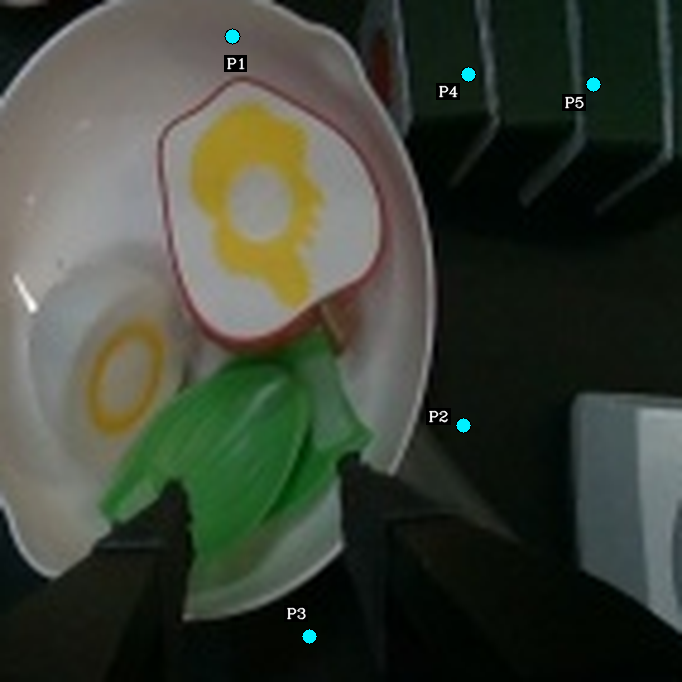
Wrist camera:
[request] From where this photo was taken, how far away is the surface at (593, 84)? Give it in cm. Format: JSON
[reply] {"value_cm": 19}
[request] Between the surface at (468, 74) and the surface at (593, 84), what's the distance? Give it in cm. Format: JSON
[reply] {"value_cm": 3}
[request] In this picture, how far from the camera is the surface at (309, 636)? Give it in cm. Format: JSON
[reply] {"value_cm": 20}
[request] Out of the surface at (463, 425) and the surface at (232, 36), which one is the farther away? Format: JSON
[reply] {"value": "surface at (463, 425)"}
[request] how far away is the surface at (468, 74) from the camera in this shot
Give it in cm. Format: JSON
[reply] {"value_cm": 19}
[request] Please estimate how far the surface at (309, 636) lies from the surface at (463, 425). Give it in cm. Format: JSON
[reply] {"value_cm": 6}
